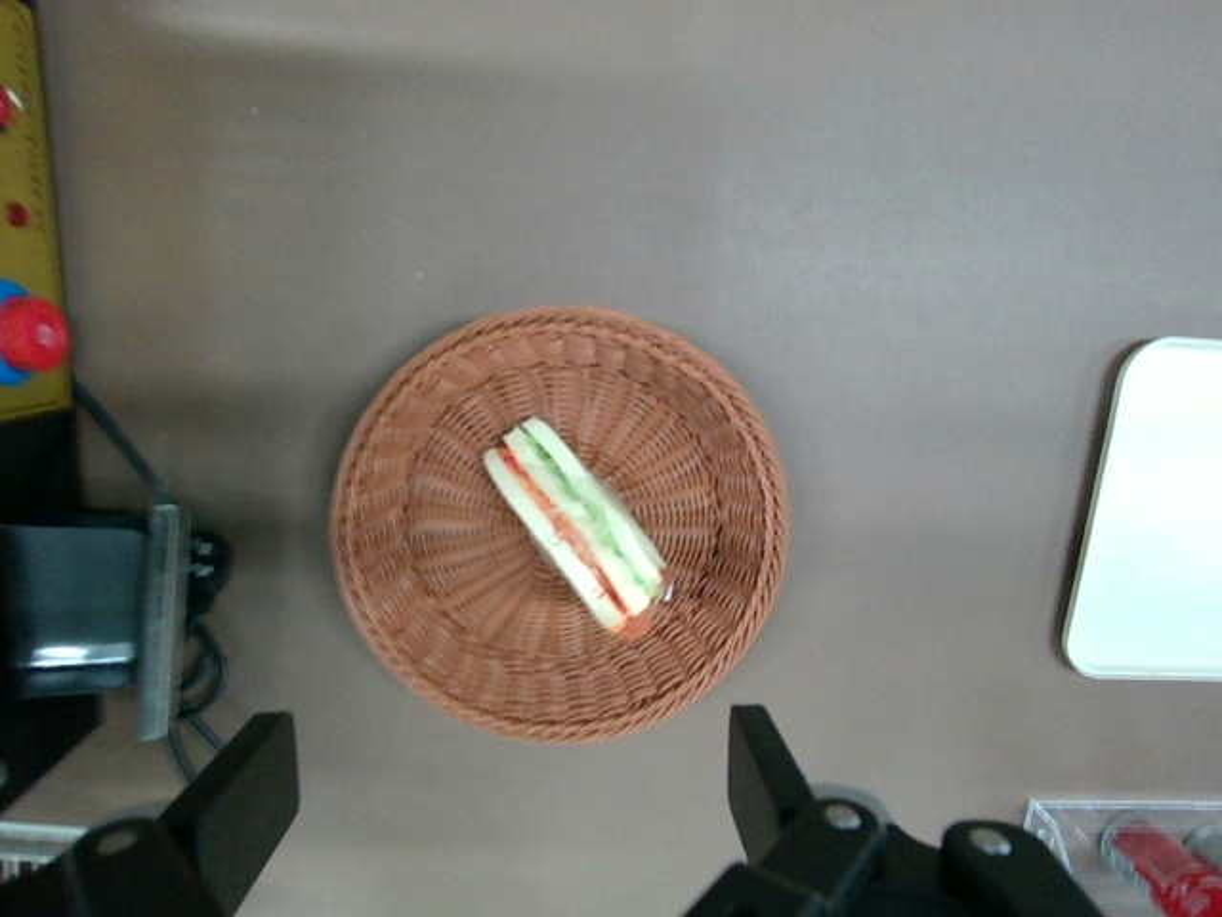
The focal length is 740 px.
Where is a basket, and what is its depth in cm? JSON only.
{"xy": [422, 633], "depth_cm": 50.9}
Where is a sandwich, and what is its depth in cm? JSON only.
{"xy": [575, 526], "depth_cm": 43.8}
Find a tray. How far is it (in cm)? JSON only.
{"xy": [1156, 518], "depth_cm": 56.4}
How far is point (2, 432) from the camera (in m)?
0.417
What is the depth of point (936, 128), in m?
0.494
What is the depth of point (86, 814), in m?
0.549
